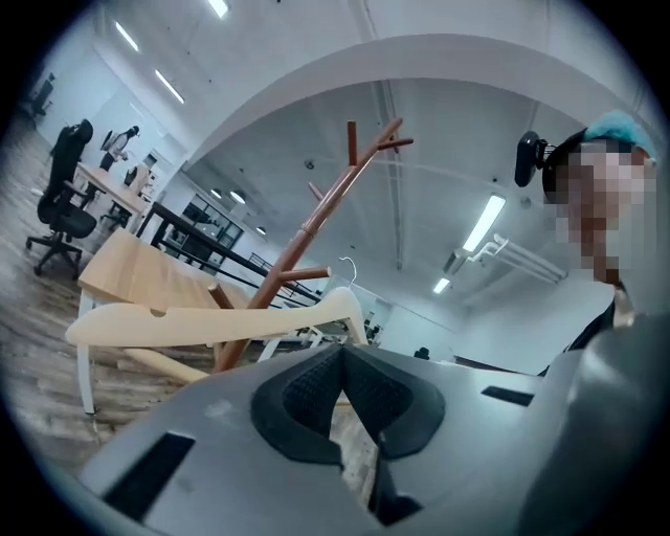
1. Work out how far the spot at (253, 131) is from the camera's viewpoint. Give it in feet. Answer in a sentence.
In this image, the depth of the spot at (253, 131) is roughly 8.3 ft.
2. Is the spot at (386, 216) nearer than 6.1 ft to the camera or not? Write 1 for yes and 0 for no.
0
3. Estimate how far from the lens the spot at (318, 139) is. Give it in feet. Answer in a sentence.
Along the camera's viewing axis, the spot at (318, 139) is 7.5 ft out.
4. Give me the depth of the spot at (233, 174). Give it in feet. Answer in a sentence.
From the viewpoint of this photo, the spot at (233, 174) is 14.2 ft away.
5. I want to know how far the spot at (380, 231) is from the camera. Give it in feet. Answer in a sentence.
Measured from the camera, the spot at (380, 231) is 13.0 ft away.
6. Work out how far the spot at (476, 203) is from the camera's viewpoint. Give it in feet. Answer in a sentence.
The spot at (476, 203) is at a depth of 6.1 ft.
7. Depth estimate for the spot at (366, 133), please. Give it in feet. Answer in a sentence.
The distance from the camera to the spot at (366, 133) is 6.1 ft.
